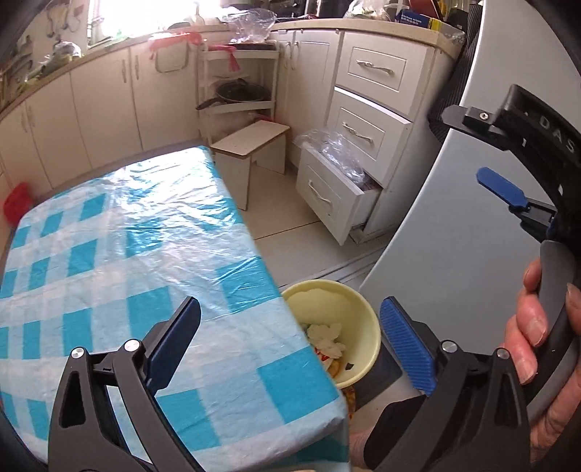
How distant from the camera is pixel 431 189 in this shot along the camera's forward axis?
329mm

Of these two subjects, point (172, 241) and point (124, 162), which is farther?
point (124, 162)

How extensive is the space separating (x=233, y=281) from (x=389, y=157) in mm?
535

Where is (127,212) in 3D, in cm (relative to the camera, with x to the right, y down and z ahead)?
(-24.1, -3.6, 27.1)

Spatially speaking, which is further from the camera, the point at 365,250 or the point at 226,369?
the point at 365,250

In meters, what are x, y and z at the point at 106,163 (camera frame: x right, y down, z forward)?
(-1.079, -0.434, 0.949)

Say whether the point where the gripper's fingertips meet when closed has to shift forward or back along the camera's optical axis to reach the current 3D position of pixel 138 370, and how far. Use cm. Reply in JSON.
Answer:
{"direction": "back", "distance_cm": 7.8}

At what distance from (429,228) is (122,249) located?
491mm

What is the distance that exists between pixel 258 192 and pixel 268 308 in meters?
0.842

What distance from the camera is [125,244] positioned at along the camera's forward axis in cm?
23.6

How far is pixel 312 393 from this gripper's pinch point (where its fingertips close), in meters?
0.100

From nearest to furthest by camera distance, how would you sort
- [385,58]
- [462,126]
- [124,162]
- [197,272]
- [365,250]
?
[462,126] < [197,272] < [385,58] < [365,250] < [124,162]

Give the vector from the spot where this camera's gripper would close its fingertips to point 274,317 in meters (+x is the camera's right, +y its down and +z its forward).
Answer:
(-0.013, 0.041, 0.069)

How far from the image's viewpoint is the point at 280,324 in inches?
7.67

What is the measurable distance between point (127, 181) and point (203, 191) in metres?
0.166

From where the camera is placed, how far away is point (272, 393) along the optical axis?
150 mm

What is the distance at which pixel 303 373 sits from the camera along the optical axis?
164 mm

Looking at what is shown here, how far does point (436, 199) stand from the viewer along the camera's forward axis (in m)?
0.326

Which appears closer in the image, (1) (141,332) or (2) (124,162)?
(1) (141,332)

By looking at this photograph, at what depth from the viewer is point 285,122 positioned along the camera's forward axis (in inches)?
38.97

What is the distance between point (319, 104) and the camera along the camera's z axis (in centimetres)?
73.0

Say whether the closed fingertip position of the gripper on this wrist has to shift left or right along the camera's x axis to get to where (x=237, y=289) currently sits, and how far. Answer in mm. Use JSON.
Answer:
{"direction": "left", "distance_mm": 51}

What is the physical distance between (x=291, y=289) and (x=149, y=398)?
384 mm

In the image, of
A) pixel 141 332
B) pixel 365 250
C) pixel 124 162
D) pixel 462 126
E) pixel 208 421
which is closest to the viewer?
pixel 462 126

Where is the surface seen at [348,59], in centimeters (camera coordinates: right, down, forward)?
(18.6, -55.6, 52.3)

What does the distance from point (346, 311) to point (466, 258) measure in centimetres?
26.4

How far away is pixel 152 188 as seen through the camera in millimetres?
312
